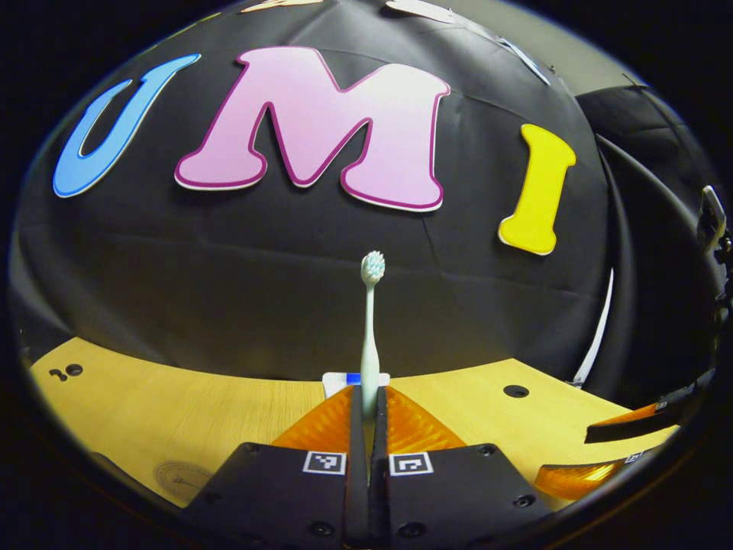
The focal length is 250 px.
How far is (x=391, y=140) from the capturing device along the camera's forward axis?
0.286 metres

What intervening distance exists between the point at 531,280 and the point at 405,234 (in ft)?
1.034

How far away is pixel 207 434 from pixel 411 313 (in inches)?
13.94

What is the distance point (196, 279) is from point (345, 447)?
0.302 metres

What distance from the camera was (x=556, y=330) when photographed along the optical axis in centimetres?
49.5

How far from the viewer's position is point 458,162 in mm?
323

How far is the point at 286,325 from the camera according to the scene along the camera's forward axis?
325 mm

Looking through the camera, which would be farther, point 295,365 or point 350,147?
point 295,365

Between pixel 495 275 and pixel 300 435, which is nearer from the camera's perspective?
pixel 300 435

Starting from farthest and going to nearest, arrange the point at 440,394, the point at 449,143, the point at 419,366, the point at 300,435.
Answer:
the point at 419,366, the point at 440,394, the point at 449,143, the point at 300,435

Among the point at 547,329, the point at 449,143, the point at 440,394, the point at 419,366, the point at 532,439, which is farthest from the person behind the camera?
the point at 547,329

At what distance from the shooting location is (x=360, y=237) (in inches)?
12.46

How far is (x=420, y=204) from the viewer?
32.3 centimetres

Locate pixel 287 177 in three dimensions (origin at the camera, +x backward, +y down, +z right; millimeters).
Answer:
(-267, -135, -97)

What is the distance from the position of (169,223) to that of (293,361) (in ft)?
0.957

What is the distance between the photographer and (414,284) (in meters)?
0.355

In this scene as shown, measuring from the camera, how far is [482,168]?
336 mm

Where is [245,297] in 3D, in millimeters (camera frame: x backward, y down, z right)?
(-296, 33, -161)

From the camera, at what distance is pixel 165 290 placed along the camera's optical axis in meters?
0.257

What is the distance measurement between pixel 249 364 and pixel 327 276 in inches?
8.15

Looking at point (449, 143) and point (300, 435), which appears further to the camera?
point (449, 143)

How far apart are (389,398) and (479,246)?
0.334 metres

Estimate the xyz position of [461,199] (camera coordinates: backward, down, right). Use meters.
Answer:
(-0.340, -0.132, 0.145)
